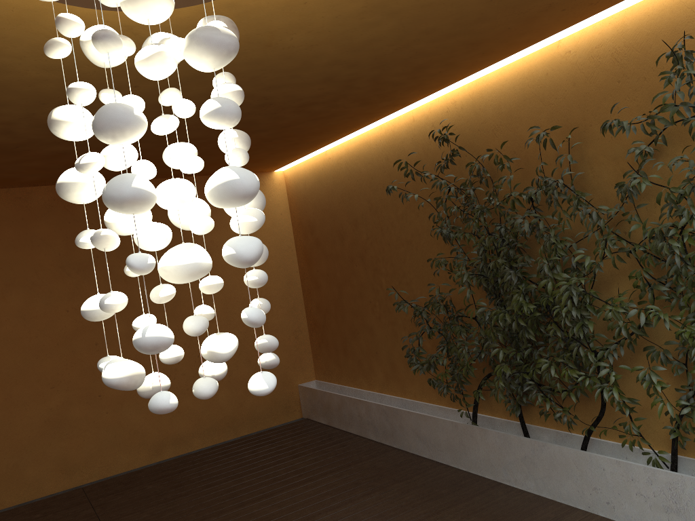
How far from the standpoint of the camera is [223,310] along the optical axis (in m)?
6.86

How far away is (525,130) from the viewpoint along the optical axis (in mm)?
4148

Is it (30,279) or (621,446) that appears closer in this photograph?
(621,446)

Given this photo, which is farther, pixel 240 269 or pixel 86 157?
pixel 240 269

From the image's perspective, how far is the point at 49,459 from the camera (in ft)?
19.2

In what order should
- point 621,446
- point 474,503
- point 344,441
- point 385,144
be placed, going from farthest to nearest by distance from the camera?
point 344,441
point 385,144
point 474,503
point 621,446

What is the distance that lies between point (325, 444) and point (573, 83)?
4.08 meters

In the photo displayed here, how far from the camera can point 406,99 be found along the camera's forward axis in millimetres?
4756

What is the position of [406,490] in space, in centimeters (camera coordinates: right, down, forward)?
(45, 175, 458)

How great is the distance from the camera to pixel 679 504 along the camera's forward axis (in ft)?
10.8

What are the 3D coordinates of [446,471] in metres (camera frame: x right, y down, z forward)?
(0.80, 1.70, 4.85)

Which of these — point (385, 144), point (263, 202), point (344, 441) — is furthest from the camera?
point (344, 441)

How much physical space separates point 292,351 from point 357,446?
5.79ft

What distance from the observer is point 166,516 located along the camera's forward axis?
4.80 m

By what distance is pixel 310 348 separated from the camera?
7388 mm

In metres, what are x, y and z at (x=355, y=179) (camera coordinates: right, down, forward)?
(0.09, -0.81, 6.03)

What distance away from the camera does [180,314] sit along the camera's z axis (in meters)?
6.61

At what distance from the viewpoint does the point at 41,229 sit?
5963 mm

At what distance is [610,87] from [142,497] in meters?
4.92

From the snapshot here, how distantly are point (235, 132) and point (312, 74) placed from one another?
1846 mm

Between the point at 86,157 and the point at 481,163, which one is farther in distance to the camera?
the point at 481,163

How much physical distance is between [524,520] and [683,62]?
2.86 meters

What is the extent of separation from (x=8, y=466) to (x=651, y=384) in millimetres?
5556
